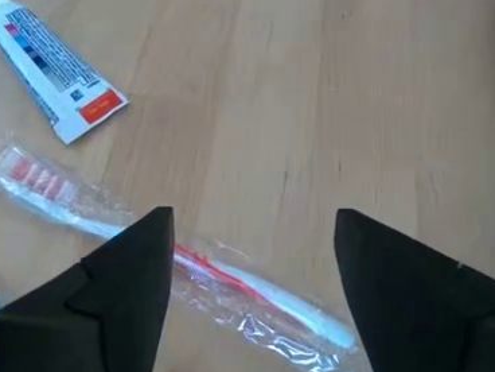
Operator: What is the remaining forward travel for the fingers to reach the wrapped toothbrush @ 193,266? (Unit: inches) Leave out the unit.
Robot: 1.9
Operator: Would the gripper have to move left or right to meet the wrapped toothbrush @ 193,266?
Robot: left
